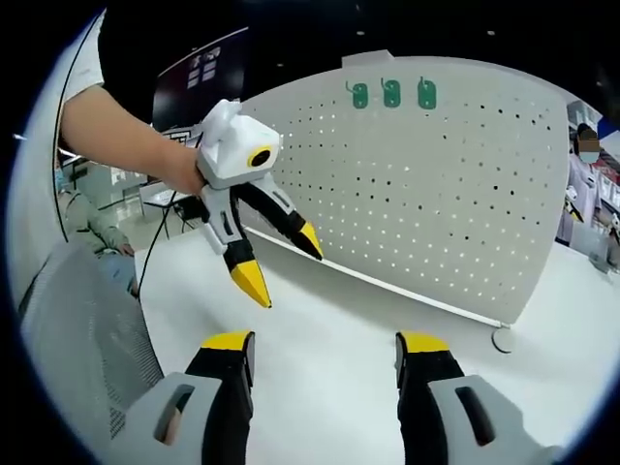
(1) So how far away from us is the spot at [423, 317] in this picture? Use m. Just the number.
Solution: 0.272
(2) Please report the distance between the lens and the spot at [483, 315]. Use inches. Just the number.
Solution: 9.3
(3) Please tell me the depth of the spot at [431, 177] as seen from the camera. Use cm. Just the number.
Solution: 24.1
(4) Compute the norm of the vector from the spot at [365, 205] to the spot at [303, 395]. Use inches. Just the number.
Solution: 11.1
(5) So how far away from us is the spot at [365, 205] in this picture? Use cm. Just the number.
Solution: 32.2
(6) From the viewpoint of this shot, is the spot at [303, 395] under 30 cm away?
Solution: Yes.
